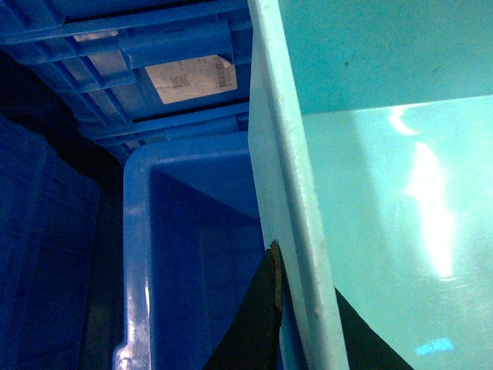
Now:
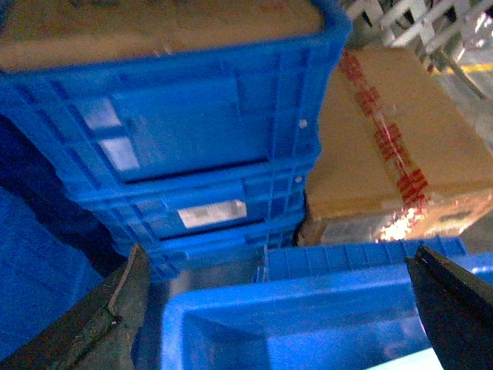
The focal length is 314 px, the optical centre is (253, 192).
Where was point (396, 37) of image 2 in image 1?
out of view
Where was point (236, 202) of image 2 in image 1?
[223, 63]
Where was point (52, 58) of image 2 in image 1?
out of view
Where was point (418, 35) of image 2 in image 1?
out of view
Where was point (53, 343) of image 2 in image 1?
on the gripper
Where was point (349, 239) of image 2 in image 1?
hidden
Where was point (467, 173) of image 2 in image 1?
out of view
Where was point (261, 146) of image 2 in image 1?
out of view
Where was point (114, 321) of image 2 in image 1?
on the gripper
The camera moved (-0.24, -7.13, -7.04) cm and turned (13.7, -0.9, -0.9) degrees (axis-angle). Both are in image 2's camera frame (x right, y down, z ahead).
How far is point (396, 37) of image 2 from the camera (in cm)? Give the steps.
Same point in image 1: out of view, so can't triangulate
Depth by eye ≈ 82.3 cm
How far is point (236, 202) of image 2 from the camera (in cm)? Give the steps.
Same point in image 1: (223, 63)
Lens distortion: small
Without the rotation = (223, 63) rotated by (-13.7, 0.9, 0.9) degrees = (231, 144)
Shift in y = 144 − 202 = -58 px
Pixels from centre = 144 − 192 = -48 px
Depth = (focal length × move down − pixels from centre × move ahead) / shift = (314 × (-7.13) − (-48) × (-7.04)) / (-58) = (-2238.82 − 337.92) / (-58) = -2576.74 / (-58) = 44.4 cm
